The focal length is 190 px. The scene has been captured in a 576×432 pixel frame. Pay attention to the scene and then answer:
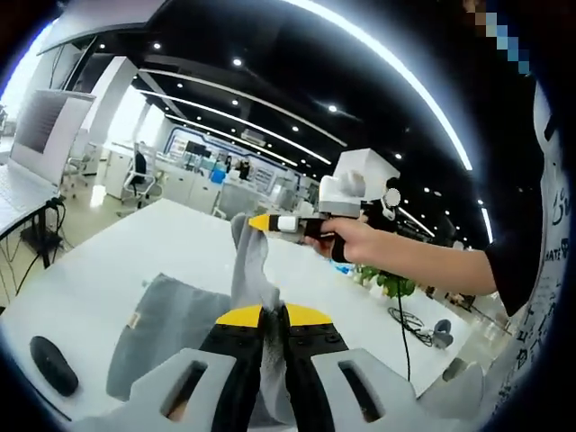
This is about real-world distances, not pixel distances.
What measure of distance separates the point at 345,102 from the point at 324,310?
3.304 metres

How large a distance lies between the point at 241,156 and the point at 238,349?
613.7 cm

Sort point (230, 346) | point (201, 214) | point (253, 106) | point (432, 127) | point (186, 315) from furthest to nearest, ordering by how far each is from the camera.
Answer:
point (253, 106)
point (432, 127)
point (201, 214)
point (186, 315)
point (230, 346)

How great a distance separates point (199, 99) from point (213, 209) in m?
4.082

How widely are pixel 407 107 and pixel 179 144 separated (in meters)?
6.329

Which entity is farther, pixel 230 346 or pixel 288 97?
pixel 288 97

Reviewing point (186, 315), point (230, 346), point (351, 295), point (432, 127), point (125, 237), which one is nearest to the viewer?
point (230, 346)

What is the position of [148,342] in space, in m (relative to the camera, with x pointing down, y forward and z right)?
(0.201, 0.206, -0.217)

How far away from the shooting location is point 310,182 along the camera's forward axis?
5.691 meters

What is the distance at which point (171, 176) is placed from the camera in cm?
252.9

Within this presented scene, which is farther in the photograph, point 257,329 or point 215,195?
point 215,195

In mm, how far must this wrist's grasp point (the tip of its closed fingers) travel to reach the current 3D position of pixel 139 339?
281

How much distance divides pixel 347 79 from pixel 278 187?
264.3 cm

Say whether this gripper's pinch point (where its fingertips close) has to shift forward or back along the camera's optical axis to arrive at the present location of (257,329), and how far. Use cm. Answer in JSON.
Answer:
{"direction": "back", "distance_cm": 4.4}

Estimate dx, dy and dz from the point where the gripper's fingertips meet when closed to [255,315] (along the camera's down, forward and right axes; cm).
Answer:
(0.1, -3.1, -1.1)

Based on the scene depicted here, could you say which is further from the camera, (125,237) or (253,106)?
(253,106)

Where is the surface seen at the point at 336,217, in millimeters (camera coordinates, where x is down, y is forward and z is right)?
(-3, 277, 83)

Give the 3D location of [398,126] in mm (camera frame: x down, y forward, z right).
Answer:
(-1614, 2563, 2042)

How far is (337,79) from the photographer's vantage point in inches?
88.14

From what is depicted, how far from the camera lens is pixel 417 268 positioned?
0.193m

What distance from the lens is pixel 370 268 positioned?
88.8 cm

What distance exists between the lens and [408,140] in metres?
2.744

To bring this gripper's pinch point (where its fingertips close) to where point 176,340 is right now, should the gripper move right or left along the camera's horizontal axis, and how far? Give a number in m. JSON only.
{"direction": "left", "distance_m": 0.178}

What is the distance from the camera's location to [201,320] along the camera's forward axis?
32.7cm

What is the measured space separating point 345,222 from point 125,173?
333.5 centimetres

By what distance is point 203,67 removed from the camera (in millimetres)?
2717

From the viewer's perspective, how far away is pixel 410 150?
2961mm
